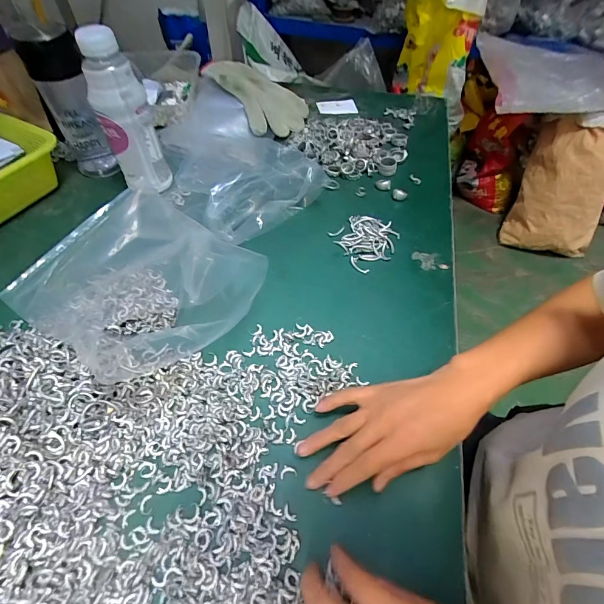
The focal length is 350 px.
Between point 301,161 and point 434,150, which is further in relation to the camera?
point 434,150

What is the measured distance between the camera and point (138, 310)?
1.221ft

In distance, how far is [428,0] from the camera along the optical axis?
1.200 metres

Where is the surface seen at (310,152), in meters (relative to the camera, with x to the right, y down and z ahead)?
(0.014, -0.245, 0.575)

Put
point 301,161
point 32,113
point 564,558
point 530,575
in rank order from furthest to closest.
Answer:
point 32,113 → point 301,161 → point 530,575 → point 564,558

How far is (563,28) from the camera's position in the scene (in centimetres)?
144.4

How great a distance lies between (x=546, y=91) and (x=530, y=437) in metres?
1.344

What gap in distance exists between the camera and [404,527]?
11.02 inches

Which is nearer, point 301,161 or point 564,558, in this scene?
point 564,558

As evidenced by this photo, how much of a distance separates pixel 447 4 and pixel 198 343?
1491 mm

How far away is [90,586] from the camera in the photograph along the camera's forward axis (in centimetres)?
25.3

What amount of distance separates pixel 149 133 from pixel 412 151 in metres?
0.410

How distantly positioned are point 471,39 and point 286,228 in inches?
56.69

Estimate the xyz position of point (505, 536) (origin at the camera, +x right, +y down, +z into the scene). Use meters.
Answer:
(0.146, 0.169, 0.253)

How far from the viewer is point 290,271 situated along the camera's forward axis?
44.2cm

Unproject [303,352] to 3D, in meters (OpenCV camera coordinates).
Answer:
(0.002, 0.054, 0.371)

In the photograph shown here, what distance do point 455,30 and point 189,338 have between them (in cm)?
150.5

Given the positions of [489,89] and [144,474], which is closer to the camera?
[144,474]

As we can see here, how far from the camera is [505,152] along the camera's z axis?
148.8cm

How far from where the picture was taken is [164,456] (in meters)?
0.308

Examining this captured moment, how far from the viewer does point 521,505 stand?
231 mm

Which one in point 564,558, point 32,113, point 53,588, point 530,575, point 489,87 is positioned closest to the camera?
point 564,558

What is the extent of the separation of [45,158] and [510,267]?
157.7cm
